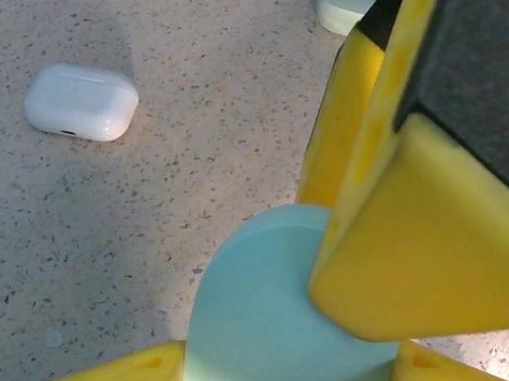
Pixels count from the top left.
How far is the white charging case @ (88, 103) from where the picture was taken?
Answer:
23.1 centimeters.
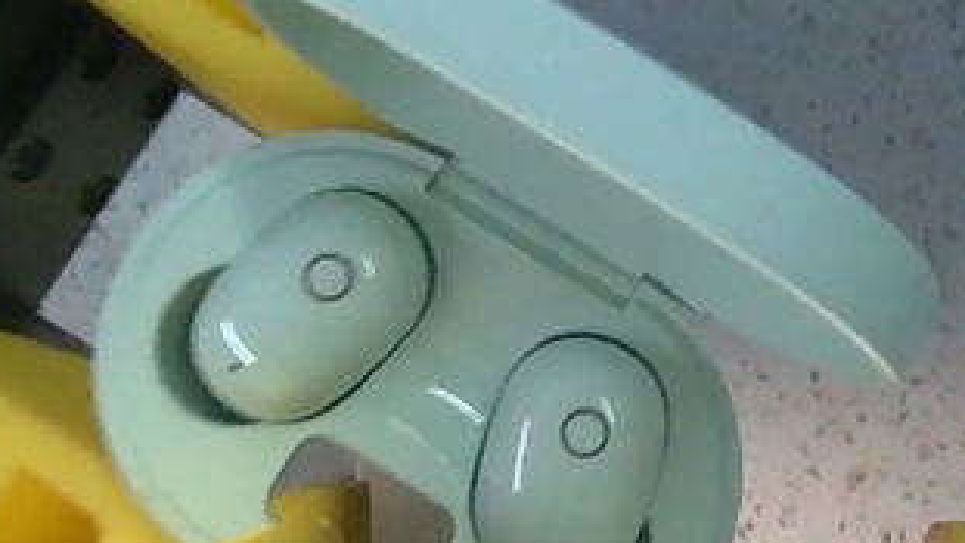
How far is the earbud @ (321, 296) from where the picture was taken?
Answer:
9.9 centimeters.
